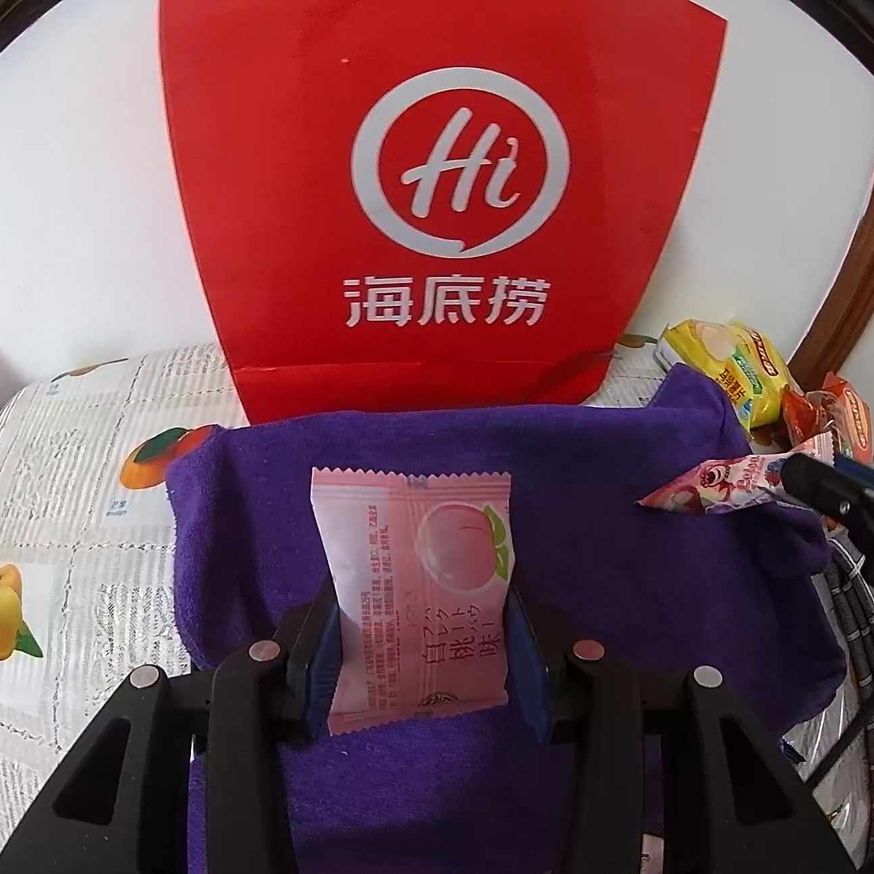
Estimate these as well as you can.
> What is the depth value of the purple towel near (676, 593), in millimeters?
Roughly 191 millimeters
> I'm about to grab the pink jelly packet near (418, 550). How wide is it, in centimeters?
Roughly 4.2 centimeters
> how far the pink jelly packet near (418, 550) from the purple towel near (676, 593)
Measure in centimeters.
Roughly 17.6 centimeters
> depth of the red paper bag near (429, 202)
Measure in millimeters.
Roughly 137 millimeters
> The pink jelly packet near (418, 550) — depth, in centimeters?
Roughly 9.9 centimeters
